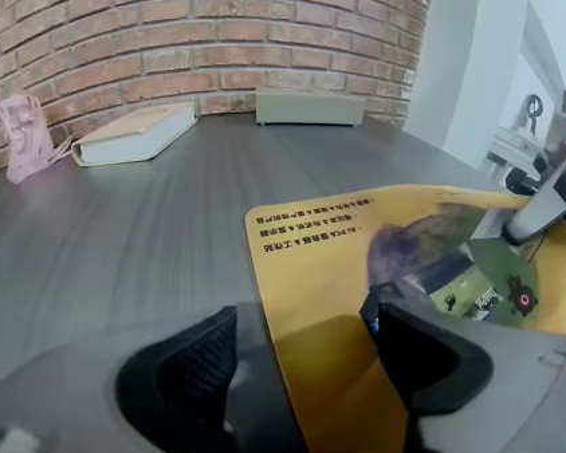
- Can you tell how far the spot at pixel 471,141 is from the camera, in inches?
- 21.6 inches, roughly.
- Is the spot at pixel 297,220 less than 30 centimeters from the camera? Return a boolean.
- true
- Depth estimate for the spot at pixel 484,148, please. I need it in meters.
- Roughly 0.598 meters from the viewpoint.
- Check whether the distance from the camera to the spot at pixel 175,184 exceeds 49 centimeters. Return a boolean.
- false
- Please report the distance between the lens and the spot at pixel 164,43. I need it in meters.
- Approximately 0.325 meters.
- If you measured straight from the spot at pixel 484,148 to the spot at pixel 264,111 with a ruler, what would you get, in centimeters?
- Straight line: 95.7 centimeters.
